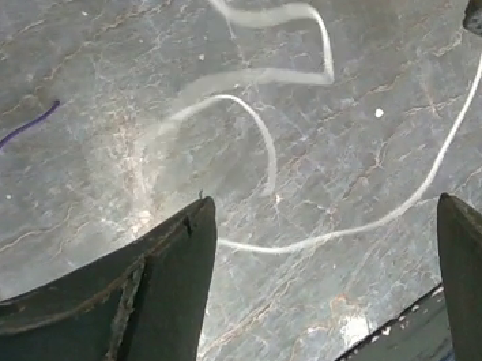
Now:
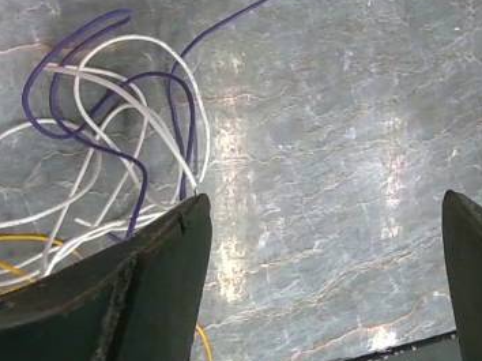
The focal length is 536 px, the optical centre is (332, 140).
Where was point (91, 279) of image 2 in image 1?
on the gripper
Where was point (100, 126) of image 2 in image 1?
out of view
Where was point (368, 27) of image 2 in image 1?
[140, 120]
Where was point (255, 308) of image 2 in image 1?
out of view
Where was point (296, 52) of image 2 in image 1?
[68, 172]
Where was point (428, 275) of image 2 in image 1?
[295, 318]
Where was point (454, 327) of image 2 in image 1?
[340, 352]
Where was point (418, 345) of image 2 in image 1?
out of view
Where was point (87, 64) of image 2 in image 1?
out of view
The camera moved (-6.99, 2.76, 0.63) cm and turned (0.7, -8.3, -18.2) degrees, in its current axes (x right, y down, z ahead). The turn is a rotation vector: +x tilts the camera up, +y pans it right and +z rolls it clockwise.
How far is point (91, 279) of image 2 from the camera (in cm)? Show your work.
In image 1: it moves with the camera, so can't triangulate
Estimated depth ≈ 8.8 cm
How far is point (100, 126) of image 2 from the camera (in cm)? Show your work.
In image 1: out of view, so can't triangulate
Estimated depth ≈ 23.0 cm
